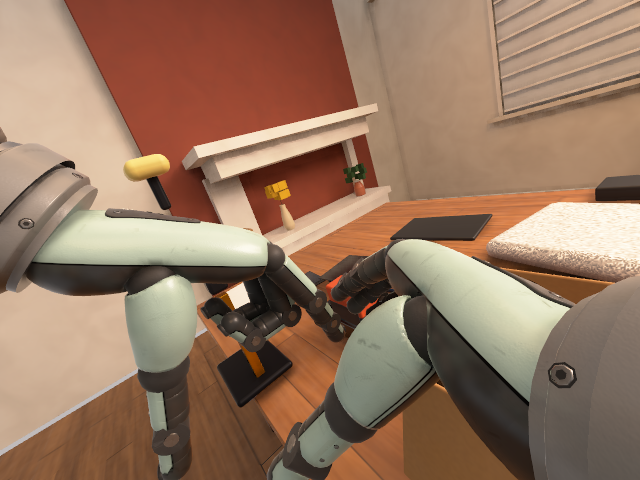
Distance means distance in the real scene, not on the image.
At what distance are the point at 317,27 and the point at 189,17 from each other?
4.529 ft

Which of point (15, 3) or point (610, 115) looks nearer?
point (15, 3)

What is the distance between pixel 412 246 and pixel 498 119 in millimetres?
3544

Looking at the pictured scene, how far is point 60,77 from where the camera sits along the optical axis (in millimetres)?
1878

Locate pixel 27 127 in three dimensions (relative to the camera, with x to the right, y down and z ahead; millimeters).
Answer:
(-2004, -771, 1802)

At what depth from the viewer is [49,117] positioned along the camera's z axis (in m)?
1.859

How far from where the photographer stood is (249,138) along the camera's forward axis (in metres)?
2.012

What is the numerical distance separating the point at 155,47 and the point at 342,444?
288.4 centimetres

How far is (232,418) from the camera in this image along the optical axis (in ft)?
4.803

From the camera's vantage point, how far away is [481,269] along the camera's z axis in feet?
0.263

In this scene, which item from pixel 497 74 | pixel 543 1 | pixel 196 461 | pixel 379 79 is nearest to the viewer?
pixel 196 461

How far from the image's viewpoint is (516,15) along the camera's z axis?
243.0cm

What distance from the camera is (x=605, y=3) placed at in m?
2.036

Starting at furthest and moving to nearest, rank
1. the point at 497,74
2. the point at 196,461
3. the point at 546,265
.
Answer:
the point at 497,74
the point at 196,461
the point at 546,265

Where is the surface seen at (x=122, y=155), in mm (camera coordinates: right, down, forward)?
(-1582, -677, 2107)

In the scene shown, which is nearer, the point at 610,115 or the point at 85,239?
the point at 85,239

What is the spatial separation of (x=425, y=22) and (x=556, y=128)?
6.115 ft

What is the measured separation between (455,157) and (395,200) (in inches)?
38.65

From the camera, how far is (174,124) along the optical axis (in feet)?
7.231

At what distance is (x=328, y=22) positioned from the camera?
118.52 inches

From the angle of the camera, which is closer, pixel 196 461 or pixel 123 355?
pixel 196 461

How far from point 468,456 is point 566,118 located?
3.480 metres

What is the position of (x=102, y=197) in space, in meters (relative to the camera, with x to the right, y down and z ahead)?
(-1.698, -0.332, 2.053)
